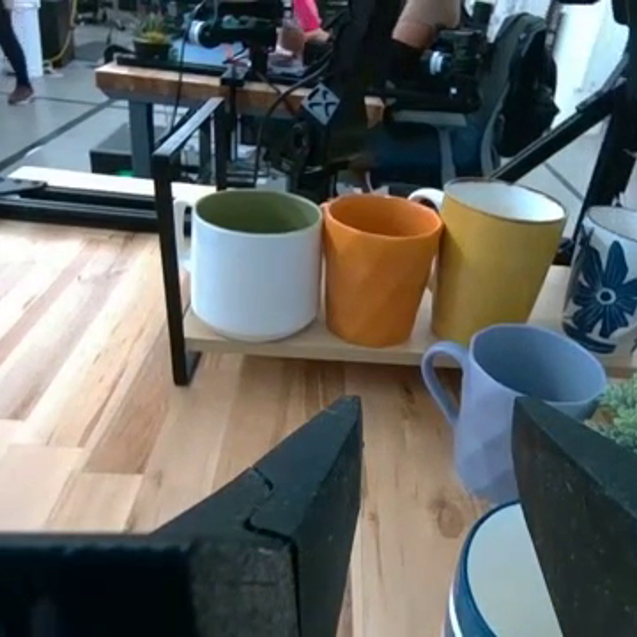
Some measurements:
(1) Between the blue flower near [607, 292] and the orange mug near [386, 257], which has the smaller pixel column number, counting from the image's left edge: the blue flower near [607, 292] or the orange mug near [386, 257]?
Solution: the orange mug
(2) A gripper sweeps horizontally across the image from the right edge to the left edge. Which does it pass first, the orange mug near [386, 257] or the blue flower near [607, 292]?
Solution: the blue flower
